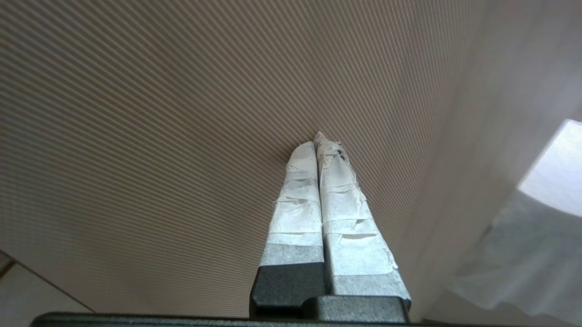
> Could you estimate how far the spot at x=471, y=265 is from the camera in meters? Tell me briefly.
0.530 m.
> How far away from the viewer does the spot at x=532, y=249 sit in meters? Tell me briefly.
About 0.473 m.
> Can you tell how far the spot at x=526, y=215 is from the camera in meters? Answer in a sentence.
Its depth is about 0.441 m.
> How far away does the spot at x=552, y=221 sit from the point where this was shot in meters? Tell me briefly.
Estimated at 0.436 m.
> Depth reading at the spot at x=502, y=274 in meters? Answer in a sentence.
The spot at x=502, y=274 sits about 0.527 m away.
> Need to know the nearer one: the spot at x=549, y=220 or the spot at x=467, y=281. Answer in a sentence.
It looks like the spot at x=549, y=220 is nearer.
